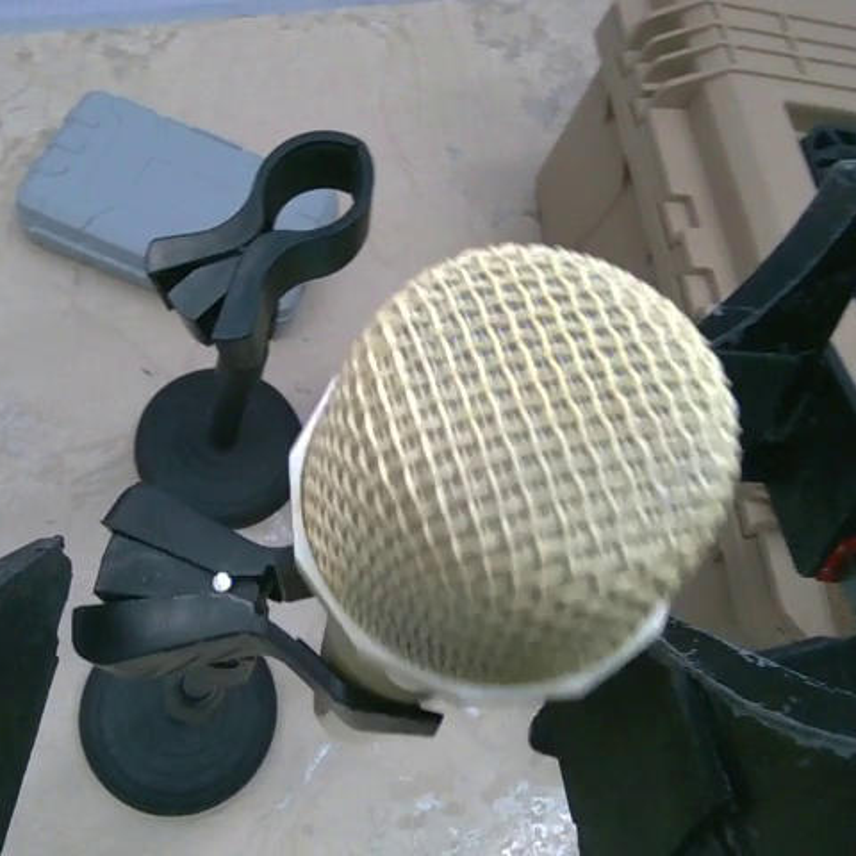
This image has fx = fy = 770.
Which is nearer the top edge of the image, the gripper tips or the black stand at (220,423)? the black stand at (220,423)
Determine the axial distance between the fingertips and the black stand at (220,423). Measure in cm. about 22.5 cm
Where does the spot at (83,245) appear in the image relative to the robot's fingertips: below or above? above
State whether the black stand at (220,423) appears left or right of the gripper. left
